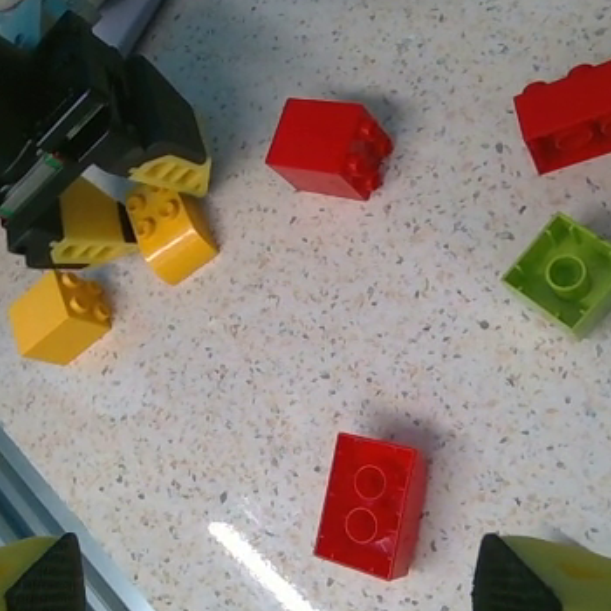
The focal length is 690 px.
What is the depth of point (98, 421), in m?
0.358
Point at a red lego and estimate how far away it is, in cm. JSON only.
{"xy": [370, 505], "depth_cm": 25.2}
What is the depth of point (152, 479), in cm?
33.2
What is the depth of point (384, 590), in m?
0.263
